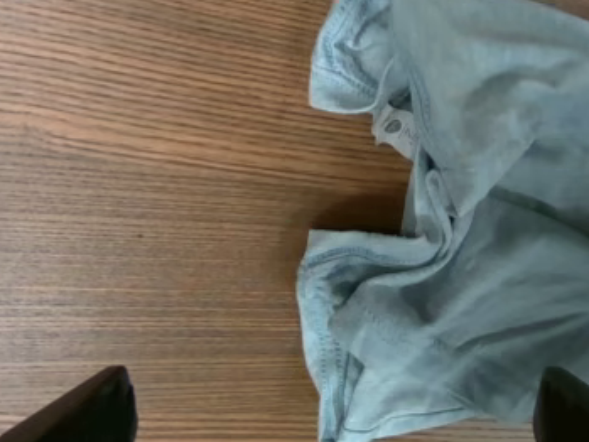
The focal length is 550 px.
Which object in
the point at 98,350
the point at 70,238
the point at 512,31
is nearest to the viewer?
the point at 512,31

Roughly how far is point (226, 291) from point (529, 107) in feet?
0.468

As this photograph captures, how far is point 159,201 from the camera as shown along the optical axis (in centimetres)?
21.7

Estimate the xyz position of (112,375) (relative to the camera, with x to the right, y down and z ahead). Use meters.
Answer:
(-0.029, 0.025, 0.092)

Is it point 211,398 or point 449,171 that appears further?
point 211,398

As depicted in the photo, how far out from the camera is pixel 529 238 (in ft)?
0.736

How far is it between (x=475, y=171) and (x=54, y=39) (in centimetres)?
15.2

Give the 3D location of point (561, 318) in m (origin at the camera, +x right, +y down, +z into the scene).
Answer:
(0.124, 0.045, 0.246)

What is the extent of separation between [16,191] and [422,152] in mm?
151

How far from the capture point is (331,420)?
25.3cm

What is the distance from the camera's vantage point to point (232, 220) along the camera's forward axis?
224 millimetres

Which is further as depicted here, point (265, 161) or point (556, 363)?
point (556, 363)

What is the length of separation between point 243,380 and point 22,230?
114 mm

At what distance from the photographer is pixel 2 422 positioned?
0.812ft

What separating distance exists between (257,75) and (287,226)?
0.063 meters

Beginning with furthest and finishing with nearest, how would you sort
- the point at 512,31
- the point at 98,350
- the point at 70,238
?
the point at 98,350, the point at 70,238, the point at 512,31

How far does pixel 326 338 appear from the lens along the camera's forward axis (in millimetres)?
237

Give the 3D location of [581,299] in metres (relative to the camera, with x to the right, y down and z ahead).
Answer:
(0.132, 0.036, 0.243)

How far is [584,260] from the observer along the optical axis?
0.233 metres

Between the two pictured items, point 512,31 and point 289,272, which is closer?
point 512,31

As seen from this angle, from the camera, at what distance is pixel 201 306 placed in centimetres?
23.8

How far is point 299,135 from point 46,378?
0.487 feet

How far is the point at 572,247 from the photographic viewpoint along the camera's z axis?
9.05 inches
